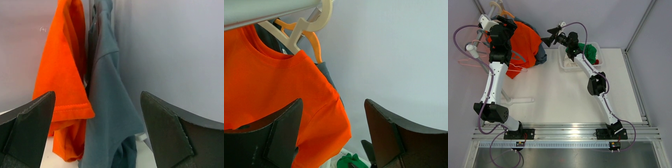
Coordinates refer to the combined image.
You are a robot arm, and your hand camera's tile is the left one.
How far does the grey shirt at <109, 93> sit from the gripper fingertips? The fingertips are 76 millimeters from the grey shirt at <109, 93>.
